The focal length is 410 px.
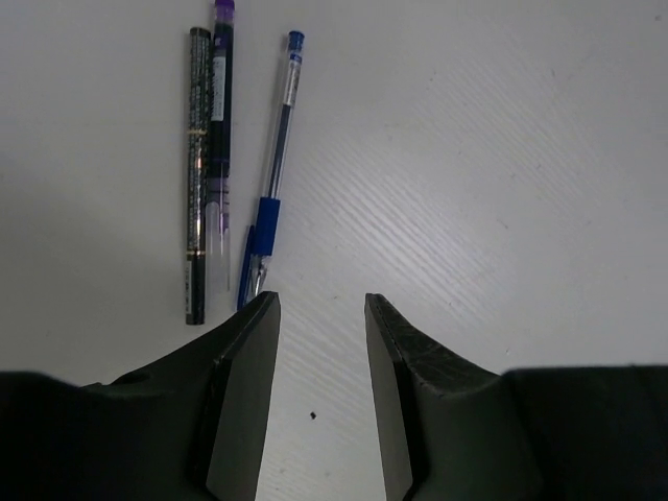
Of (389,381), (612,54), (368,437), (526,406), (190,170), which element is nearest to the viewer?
(526,406)

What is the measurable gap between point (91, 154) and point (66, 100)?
0.03m

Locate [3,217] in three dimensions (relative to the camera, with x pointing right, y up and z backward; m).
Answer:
(-0.150, 0.017, -0.181)

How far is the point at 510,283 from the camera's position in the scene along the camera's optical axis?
0.26 m

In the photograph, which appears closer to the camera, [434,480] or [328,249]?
[434,480]

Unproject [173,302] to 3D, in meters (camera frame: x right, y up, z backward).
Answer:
(-0.082, -0.023, -0.204)

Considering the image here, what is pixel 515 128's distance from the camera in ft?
0.82

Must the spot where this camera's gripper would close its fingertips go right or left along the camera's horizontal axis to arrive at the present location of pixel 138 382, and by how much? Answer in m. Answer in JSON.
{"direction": "left", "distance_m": 0.029}

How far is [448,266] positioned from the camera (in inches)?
9.65

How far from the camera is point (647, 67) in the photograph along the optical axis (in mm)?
274

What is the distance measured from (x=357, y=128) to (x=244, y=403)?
0.17 metres

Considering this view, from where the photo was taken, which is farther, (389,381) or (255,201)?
(255,201)

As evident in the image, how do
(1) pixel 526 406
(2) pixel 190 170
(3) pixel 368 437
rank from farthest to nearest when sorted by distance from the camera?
1. (3) pixel 368 437
2. (2) pixel 190 170
3. (1) pixel 526 406

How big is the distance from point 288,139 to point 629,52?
0.24 metres

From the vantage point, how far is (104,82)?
18.7 centimetres

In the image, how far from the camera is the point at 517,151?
252 millimetres

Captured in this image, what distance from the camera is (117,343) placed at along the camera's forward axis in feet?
0.65

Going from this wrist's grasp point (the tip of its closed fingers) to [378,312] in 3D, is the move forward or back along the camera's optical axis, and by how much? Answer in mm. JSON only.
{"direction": "back", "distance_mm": 31}

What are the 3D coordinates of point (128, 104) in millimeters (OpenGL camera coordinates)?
(-98, 72, -191)

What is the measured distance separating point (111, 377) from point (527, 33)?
304 millimetres

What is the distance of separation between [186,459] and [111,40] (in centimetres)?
19.8

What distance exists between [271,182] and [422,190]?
0.09m

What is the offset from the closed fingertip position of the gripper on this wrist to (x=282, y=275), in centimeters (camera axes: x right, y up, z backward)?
(-2.3, 0.6, -6.9)

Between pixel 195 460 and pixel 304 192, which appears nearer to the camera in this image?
pixel 195 460

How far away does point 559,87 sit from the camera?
256 millimetres

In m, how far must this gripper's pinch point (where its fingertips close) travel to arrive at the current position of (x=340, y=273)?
0.08

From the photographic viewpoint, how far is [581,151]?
265 millimetres
